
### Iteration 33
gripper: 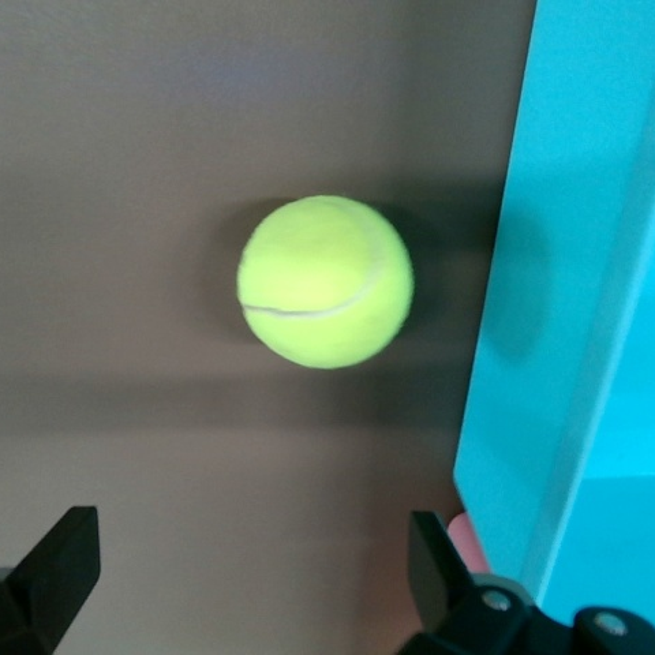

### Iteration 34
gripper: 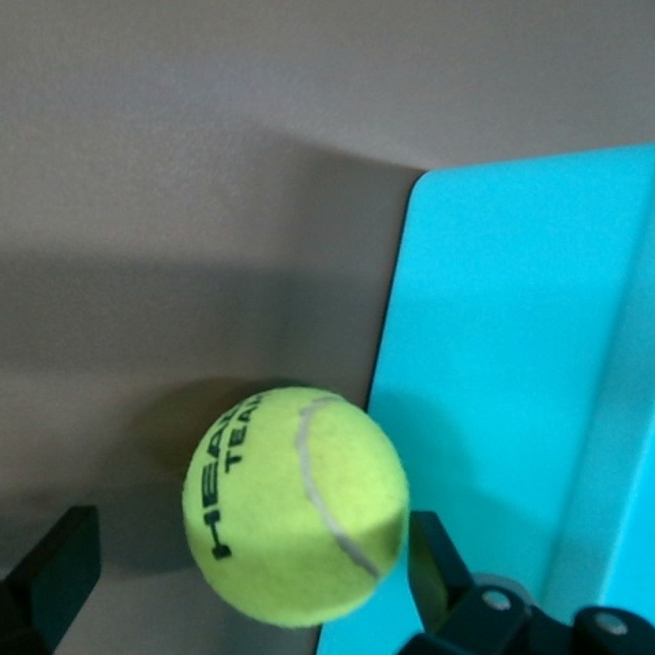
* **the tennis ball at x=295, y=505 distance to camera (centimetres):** 13
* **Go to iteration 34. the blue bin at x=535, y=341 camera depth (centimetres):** 15
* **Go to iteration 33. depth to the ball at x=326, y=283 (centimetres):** 18
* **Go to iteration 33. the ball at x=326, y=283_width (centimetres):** 7
